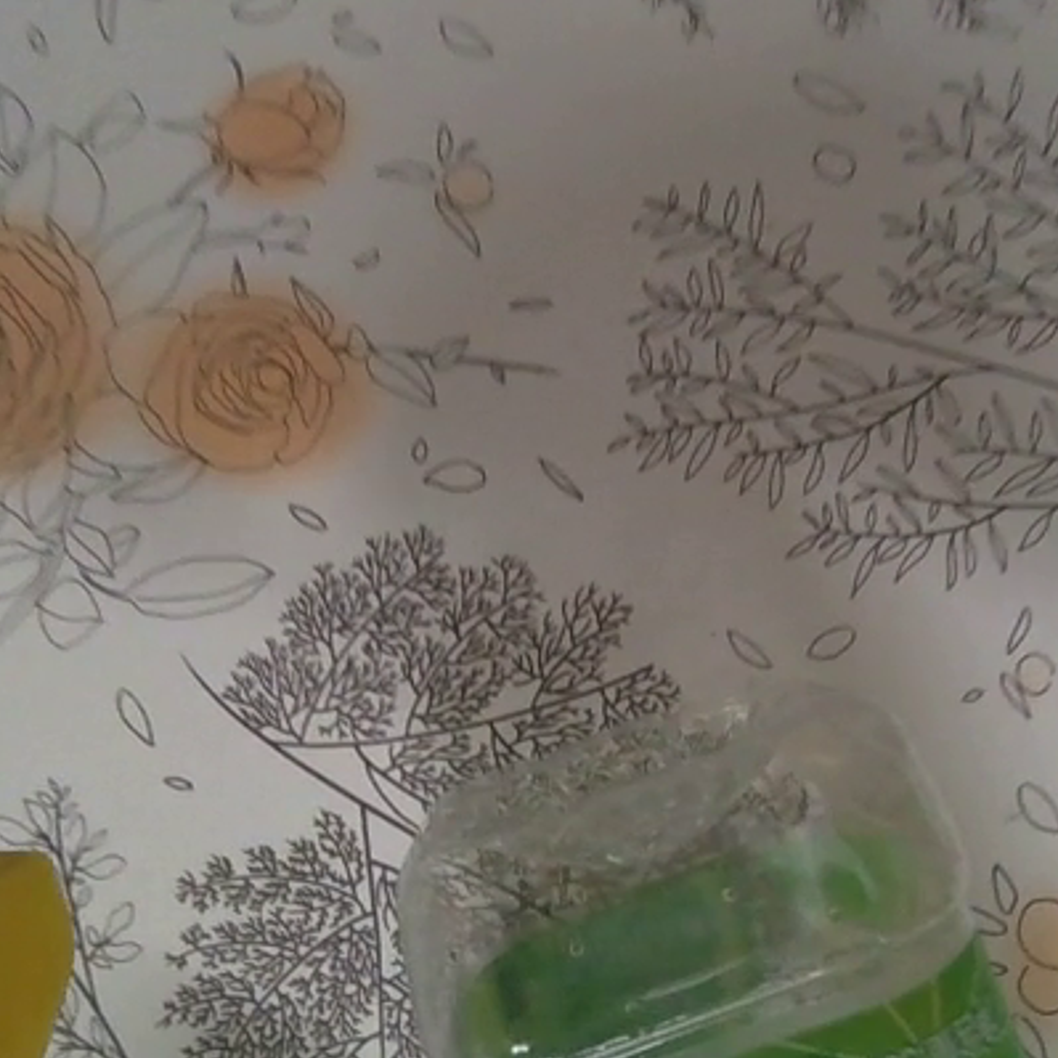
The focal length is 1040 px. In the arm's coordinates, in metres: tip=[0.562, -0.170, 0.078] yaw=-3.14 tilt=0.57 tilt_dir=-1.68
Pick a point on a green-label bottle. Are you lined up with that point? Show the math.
Green-label bottle: at (714, 955)
Where the gripper would land: (560, 865)
Gap right in the image ≈ 0.014 m
Gap up in the image ≈ -0.006 m
Image right, in the arm's axes = (cos(yaw), sin(yaw)) = (cos(-3.14), sin(-3.14)) = (-1.000, -0.002)
Image up, in the arm's axes = (-sin(yaw), cos(yaw)) = (0.002, -1.000)
Move = gap right · image right + gap up · image up = 0.014 · (-1.000, -0.002) + (-0.006) · (0.002, -1.000) = (-0.014, 0.006) m
Goal = tip + move = (0.562, -0.170) + (-0.014, 0.006) = (0.548, -0.164) m
Length of the move = √((-0.014)² + 0.006²) = 0.015 m
Lined up (within 0.02 m)? 0.015 < 0.02, so yes
